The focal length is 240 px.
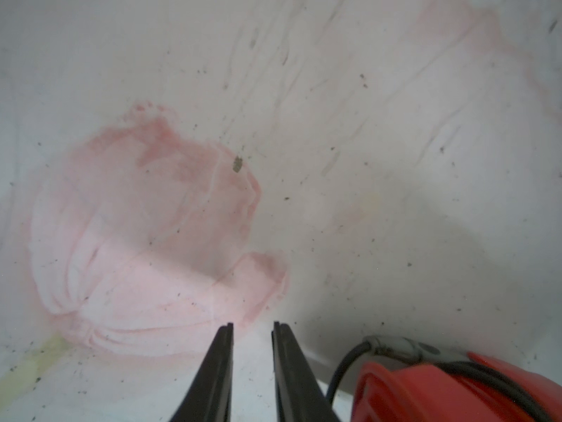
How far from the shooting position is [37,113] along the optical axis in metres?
0.078

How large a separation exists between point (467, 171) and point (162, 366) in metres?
0.186

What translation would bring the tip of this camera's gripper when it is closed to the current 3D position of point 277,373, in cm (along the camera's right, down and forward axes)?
(0.9, 1.3, 0.2)

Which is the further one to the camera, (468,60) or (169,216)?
(468,60)

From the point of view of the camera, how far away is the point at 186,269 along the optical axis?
0.108 metres

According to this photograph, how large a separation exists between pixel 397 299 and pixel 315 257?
0.193ft

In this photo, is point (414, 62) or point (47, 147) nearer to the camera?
point (47, 147)

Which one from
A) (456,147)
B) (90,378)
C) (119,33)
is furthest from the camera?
(456,147)

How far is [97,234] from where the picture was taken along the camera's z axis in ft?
0.307

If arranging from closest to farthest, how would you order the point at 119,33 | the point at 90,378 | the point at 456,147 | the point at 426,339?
the point at 119,33, the point at 90,378, the point at 456,147, the point at 426,339

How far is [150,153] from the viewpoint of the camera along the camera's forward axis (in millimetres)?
92

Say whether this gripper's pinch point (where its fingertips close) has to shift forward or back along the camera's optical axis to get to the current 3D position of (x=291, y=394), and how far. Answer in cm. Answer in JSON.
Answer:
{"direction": "back", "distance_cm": 3.0}

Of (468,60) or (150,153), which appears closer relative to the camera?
(150,153)

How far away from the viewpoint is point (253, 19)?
0.303 ft

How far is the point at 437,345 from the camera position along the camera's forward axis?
0.164 m

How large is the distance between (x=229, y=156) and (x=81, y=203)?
64 mm

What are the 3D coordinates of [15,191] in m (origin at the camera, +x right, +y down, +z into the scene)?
(-0.104, -0.007, 0.081)

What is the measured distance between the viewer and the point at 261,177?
0.108 m

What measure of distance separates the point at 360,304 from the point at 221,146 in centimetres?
11.0

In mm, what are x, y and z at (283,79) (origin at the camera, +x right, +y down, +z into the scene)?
(1, -53, 101)

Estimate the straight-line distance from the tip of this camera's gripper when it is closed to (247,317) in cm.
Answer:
2.8

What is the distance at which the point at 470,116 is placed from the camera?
131 millimetres

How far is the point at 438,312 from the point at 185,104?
178mm

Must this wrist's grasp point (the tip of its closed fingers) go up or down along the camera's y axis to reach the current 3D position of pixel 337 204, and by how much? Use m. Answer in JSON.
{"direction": "up", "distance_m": 0.051}

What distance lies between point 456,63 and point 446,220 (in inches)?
2.92

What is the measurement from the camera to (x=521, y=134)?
0.468ft

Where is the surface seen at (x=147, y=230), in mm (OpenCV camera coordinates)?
(-59, 8, 99)
